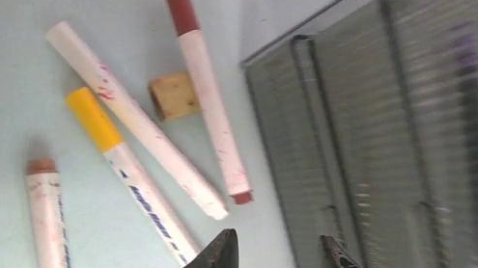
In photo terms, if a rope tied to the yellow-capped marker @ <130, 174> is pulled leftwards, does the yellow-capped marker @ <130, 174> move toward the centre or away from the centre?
Away from the centre
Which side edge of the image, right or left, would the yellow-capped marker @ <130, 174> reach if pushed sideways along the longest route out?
Right
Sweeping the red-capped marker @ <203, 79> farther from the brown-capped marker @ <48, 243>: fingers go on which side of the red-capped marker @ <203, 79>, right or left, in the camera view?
Left
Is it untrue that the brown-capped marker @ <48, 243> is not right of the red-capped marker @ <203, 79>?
No
